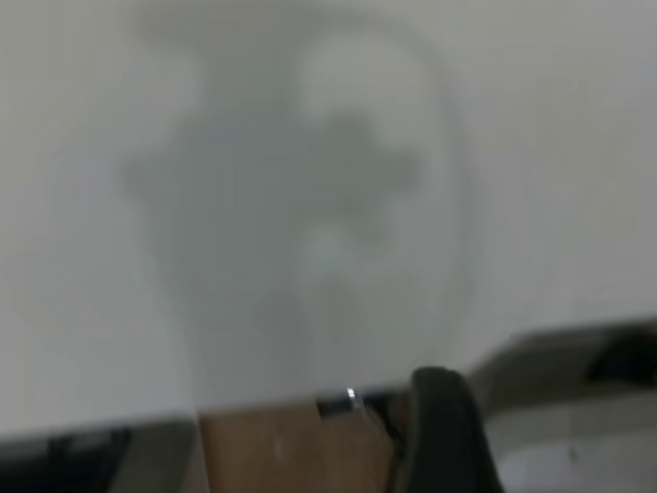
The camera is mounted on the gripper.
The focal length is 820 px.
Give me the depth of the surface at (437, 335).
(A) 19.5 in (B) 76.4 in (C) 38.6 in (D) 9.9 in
(A) 19.5 in
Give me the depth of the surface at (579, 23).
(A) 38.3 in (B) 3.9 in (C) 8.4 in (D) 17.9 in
(D) 17.9 in
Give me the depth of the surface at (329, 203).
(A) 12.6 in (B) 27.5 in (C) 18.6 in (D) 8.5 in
(C) 18.6 in
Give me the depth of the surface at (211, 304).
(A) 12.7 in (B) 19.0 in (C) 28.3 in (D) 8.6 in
(B) 19.0 in
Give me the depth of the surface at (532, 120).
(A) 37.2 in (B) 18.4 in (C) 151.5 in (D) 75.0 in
(B) 18.4 in
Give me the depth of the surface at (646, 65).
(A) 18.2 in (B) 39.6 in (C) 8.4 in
(A) 18.2 in
